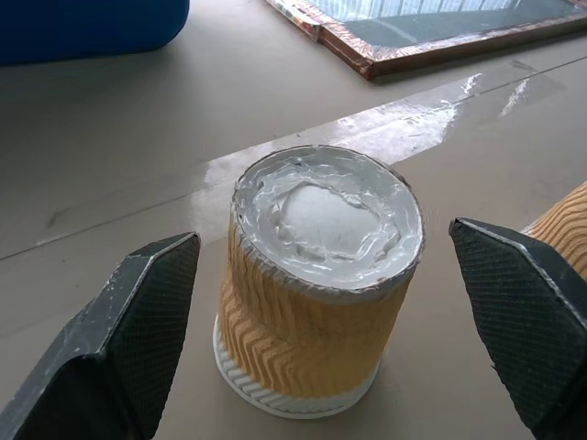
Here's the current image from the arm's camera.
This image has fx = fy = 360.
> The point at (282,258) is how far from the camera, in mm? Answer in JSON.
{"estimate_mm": 89}
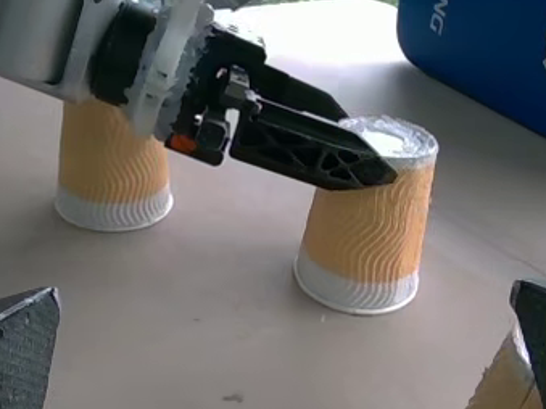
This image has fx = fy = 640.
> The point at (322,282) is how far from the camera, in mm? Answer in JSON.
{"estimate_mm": 327}
